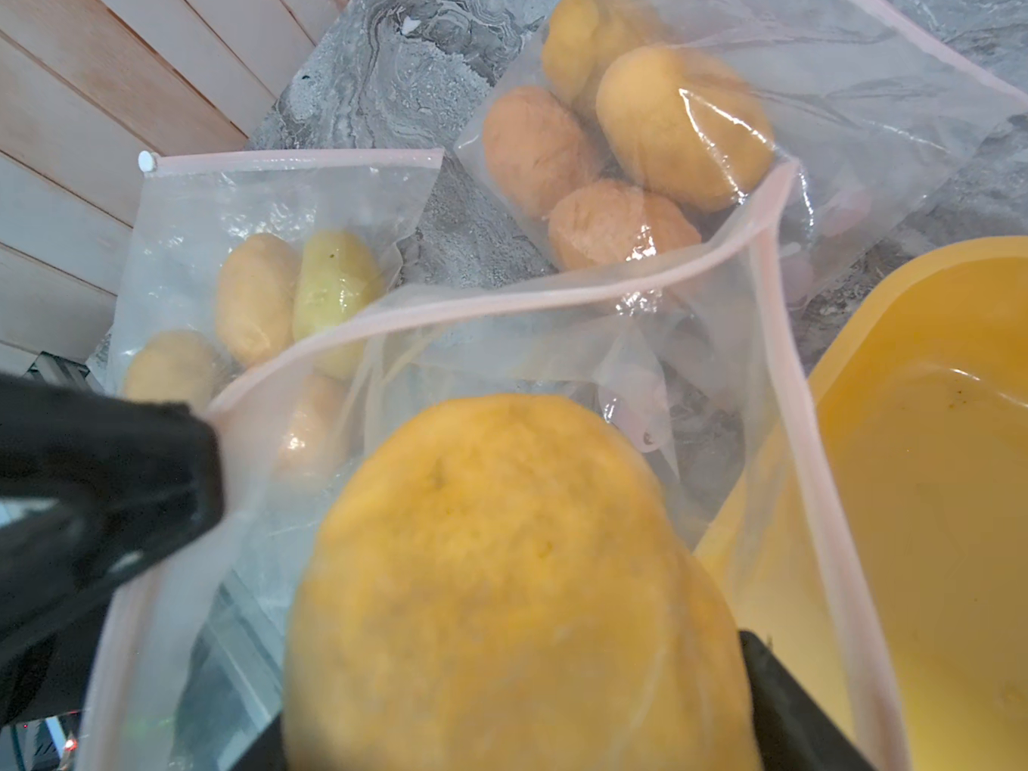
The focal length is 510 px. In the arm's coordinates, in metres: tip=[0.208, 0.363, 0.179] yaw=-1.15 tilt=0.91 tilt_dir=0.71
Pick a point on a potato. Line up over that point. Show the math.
Potato: at (507, 595)
Where the gripper would land: (554, 664)
Error right in the image ≈ 0.006 m (as if seen from straight overhead; perspective puts the point's pixel left of the landing spot)
Error up in the image ≈ 0.011 m
Image right, in the arm's axes = (cos(yaw), sin(yaw)) = (cos(-1.15), sin(-1.15)) = (0.408, -0.913)
Image up, in the arm's axes = (-sin(yaw), cos(yaw)) = (0.913, 0.408)
Move = error right × image right + error up × image up = 0.006 × (0.408, -0.913) + 0.011 × (0.913, 0.408) = (0.012, -0.001) m
New position = tip + move = (0.208, 0.363) + (0.012, -0.001) = (0.220, 0.362) m
Length of the move = √(0.012² + (-0.001)²) = 0.012 m
Lined up to begin with (within 0.02 m)? 0.012 < 0.02, so yes
